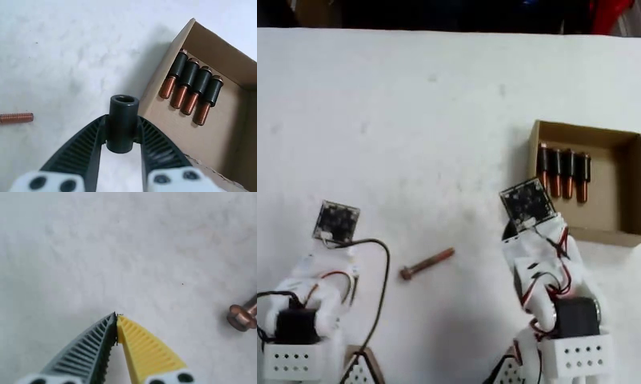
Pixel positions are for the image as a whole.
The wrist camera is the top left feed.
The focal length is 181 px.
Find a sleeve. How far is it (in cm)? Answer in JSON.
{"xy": [123, 110], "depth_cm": 11.9}
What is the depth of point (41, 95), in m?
0.196
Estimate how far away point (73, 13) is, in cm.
24.1
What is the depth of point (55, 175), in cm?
7.6
